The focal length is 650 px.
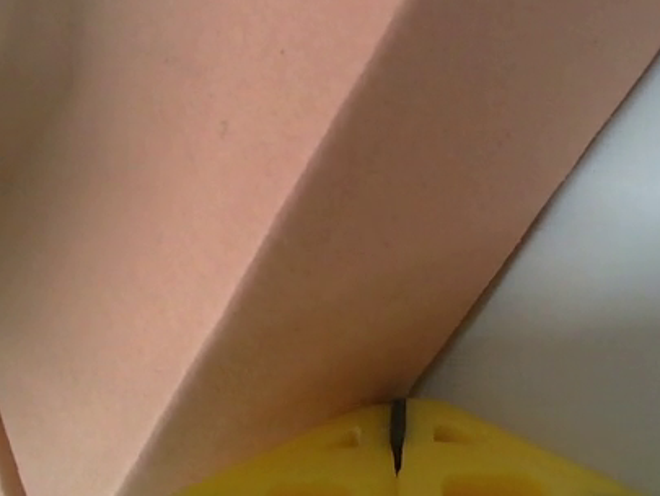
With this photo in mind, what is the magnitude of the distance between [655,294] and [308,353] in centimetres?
4.4

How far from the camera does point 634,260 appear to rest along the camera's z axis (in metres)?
0.08

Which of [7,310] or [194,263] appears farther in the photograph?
[7,310]

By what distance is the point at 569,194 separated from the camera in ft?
0.28

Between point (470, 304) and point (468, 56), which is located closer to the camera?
point (468, 56)

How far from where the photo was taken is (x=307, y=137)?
2.36 inches

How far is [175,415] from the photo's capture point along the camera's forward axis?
0.234 ft

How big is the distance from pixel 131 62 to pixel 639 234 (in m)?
0.07

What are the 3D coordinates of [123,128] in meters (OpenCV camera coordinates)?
(-0.026, -0.015, 0.084)

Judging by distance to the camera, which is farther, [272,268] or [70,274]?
[70,274]

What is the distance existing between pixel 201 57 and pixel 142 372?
3.6cm

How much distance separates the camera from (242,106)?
67 millimetres

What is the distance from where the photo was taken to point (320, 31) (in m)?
0.06

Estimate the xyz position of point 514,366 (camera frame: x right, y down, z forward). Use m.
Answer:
(0.026, 0.017, 0.090)

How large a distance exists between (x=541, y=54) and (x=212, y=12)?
37mm

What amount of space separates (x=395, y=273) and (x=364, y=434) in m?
0.02

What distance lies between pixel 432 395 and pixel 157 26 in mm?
65

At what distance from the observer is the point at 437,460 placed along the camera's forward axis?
7.3cm

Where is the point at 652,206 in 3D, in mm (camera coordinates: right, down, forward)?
(41, -5, 79)

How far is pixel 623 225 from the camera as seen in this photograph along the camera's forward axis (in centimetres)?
8.2

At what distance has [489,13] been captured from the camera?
0.191 feet
